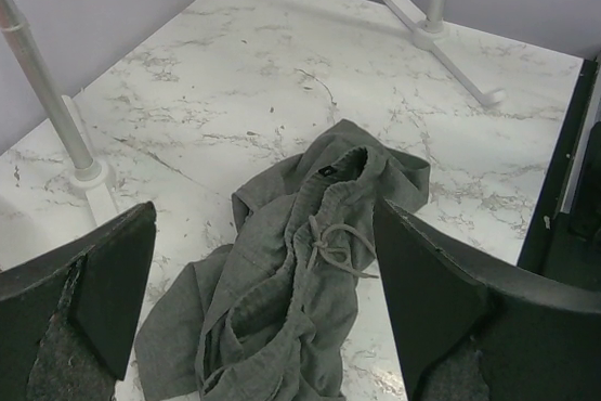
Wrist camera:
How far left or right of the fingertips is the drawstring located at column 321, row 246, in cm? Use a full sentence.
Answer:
The left/right gap between the gripper fingers and the drawstring located at column 321, row 246 measures 5.9 cm right.
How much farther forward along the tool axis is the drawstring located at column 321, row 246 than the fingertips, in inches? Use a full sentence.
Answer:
The drawstring located at column 321, row 246 lies ahead of the gripper tips, along the gripper axis, by 5.5 in.
